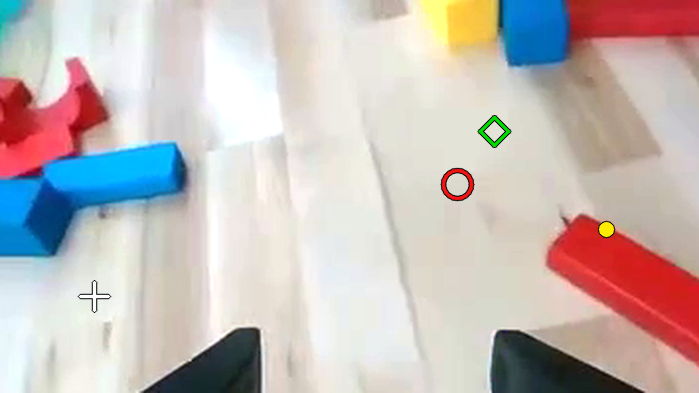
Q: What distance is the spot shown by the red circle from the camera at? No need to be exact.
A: About 31 centimetres from the camera.
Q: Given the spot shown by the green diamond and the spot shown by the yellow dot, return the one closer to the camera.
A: Should be the spot shown by the yellow dot.
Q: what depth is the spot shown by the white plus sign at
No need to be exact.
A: Maybe 30 centimetres.
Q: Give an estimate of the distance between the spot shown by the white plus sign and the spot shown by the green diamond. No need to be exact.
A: They're about 22 centimetres apart.
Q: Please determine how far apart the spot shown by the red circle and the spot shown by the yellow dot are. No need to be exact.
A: Close to 7 centimetres.
